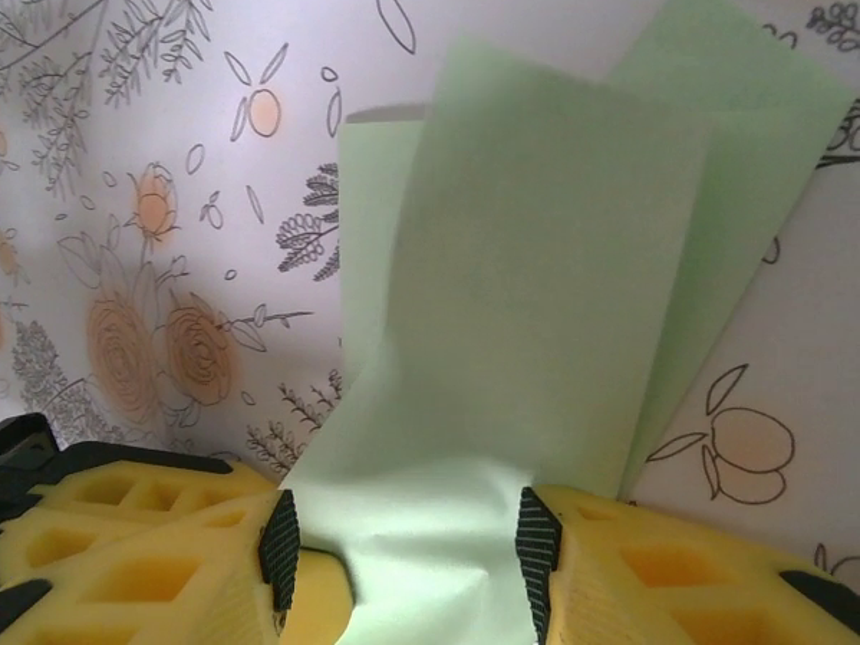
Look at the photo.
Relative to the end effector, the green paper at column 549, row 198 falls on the right.
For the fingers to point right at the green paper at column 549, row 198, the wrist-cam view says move up.
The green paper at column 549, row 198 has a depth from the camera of three inches.
